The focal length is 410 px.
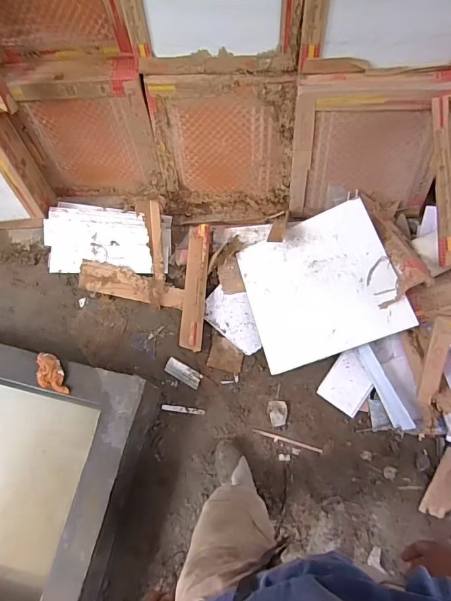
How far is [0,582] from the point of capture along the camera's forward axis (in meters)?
1.354

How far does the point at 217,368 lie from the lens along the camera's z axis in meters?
1.545

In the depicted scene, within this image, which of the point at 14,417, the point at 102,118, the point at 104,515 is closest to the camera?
the point at 104,515

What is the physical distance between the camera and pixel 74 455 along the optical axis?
4.477 feet

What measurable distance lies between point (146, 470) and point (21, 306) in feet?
2.967

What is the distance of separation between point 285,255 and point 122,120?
806 mm

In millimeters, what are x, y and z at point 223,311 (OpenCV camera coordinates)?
(-7, 43, 1605)

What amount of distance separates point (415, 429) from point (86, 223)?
5.034 feet

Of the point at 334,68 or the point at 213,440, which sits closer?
the point at 334,68

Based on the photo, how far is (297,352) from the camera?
4.807 feet

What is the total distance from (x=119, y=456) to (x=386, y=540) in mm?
920

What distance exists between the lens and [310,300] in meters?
1.485

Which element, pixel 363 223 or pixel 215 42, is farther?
pixel 363 223

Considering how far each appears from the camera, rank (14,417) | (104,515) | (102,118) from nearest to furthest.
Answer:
(104,515) → (14,417) → (102,118)

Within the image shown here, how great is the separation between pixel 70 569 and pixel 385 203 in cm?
167.6

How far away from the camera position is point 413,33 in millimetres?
1251

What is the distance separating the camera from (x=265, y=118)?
1498 mm

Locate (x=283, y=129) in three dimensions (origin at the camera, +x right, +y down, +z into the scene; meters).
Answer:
(0.216, -0.641, 1.519)

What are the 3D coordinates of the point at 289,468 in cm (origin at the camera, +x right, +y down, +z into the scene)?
(22.5, 59.1, 142.1)

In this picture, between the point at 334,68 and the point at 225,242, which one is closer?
the point at 334,68

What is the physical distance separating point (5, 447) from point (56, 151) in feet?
3.873

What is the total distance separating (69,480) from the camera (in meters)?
1.359

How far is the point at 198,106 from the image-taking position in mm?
1474
